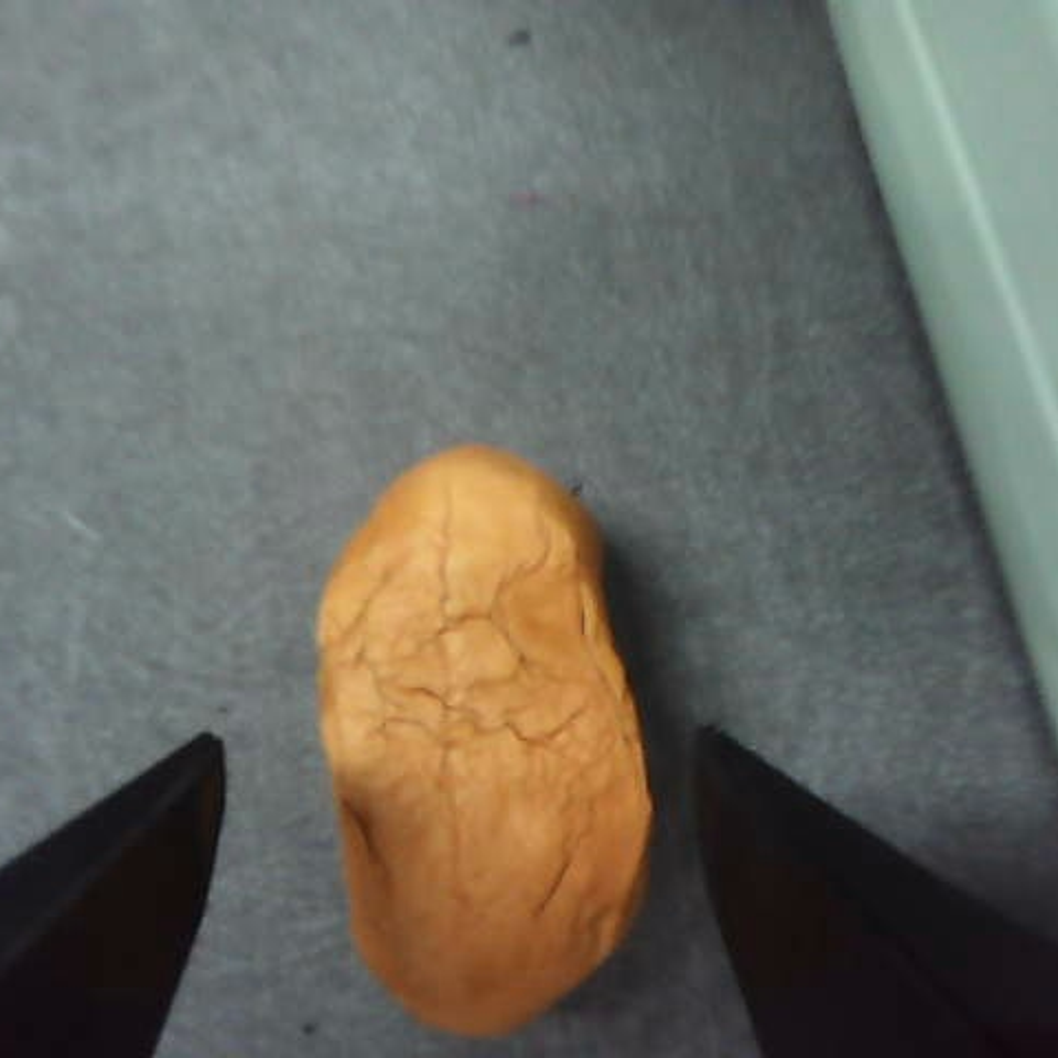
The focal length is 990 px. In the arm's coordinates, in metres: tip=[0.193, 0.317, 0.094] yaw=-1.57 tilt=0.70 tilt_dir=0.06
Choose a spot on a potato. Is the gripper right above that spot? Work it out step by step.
Potato: at (479, 726)
Spot straight below the gripper: (469, 779)
Gap right in the image ≈ 0.002 m
Gap up in the image ≈ 0.008 m
Image right, in the arm's axes = (cos(yaw), sin(yaw)) = (cos(-1.57), sin(-1.57)) = (0.001, -1.000)
Image up, in the arm's axes = (-sin(yaw), cos(yaw)) = (1.000, 0.001)
Move = gap right · image right + gap up · image up = 0.002 · (0.001, -1.000) + 0.008 · (1.000, 0.001) = (0.008, -0.002) m
Goal = tip + move = (0.193, 0.317) + (0.008, -0.002) = (0.201, 0.315) m
Distance to move = √(0.008² + (-0.002)²) = 0.008 m
Lined up (within 0.02 m)? 0.008 < 0.02, so yes
